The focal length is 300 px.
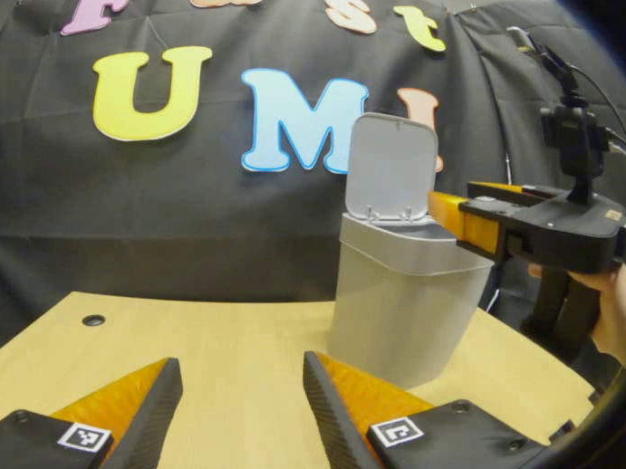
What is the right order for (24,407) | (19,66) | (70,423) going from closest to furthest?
(70,423) < (24,407) < (19,66)

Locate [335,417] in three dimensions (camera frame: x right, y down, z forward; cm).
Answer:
(1.4, 7.2, 8.4)

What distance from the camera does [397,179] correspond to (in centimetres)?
53.9

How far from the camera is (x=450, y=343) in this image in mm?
437

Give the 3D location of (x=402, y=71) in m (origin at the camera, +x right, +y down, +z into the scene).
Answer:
(0.374, -0.648, 0.863)

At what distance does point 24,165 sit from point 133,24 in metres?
0.60

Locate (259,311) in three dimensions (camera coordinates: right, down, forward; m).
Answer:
(-0.128, 0.221, 0.703)

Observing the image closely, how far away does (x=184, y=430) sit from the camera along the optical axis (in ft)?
0.94

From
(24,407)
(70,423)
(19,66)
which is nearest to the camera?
(70,423)

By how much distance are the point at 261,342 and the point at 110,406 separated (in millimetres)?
521

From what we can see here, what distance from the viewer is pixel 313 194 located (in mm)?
802

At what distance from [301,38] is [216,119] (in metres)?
0.43

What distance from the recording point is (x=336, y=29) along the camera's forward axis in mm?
753

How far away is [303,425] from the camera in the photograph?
0.34 m

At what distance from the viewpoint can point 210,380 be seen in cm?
41.1

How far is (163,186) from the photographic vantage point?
0.67m

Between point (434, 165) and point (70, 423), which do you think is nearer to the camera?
point (70, 423)

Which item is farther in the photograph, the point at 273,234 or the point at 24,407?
the point at 273,234

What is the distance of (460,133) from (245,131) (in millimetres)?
848

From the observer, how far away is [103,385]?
0.33 meters

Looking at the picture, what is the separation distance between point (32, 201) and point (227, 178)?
1.946 feet

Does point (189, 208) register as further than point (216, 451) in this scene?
Yes

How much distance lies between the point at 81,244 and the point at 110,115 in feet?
1.39
